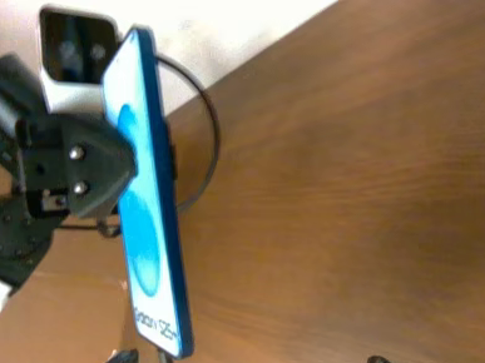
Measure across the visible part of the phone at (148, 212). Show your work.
Physical span ≈ 15.4 cm
Opposite edges: (124, 38), (168, 352)
Span in pixels = √((168 - 124)² + (352 - 38)²) = 317 px
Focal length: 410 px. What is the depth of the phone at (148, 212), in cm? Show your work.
Depth = focal length · physical span / span in pixels = 410 · 15.4 / 317 = 19.9 cm
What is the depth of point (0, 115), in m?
0.30
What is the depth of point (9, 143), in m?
0.31
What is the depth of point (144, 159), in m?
0.19
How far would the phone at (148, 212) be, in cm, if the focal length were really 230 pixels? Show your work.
Depth = focal length · physical span / span in pixels = 230 · 15.4 / 317 = 11.2 cm
